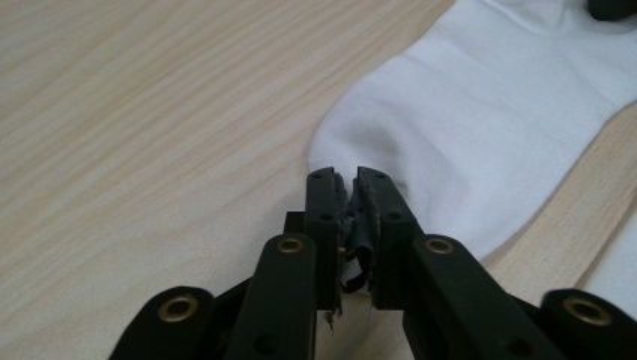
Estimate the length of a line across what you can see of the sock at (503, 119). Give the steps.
Actual size: about 8.2 cm
Edge pixels: (415, 43), (565, 173)
Size in the image = sqrt((565 - 415)^2 + (173 - 43)^2) = 198 px
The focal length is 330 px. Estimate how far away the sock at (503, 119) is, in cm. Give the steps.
Depth = focal length * actual size / size in the image = 330 * 8.2 / 198 = 13.7 cm
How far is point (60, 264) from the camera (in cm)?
10.8
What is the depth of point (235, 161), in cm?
12.5
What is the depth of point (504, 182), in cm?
12.0
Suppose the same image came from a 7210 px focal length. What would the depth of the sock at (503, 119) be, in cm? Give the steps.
Depth = focal length * actual size / size in the image = 7210 * 8.2 / 198 = 298.6 cm
